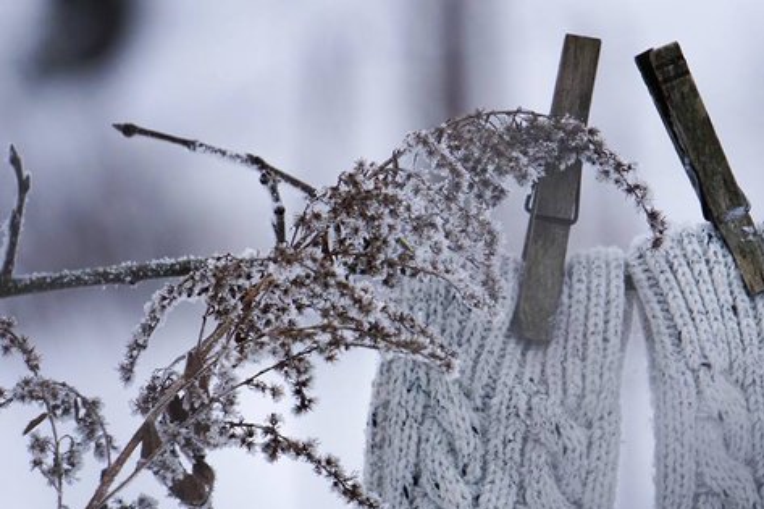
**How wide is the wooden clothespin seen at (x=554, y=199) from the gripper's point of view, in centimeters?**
1.1 cm

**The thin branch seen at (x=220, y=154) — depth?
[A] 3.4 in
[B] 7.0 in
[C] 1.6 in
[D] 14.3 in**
[D]

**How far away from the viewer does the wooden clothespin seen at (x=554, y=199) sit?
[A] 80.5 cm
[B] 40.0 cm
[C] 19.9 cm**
[B]

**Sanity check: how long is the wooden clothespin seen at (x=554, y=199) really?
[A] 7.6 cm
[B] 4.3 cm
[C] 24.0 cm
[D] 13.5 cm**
[A]

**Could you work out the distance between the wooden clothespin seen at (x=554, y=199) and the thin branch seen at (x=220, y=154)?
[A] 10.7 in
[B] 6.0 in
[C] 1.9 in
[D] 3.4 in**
[D]

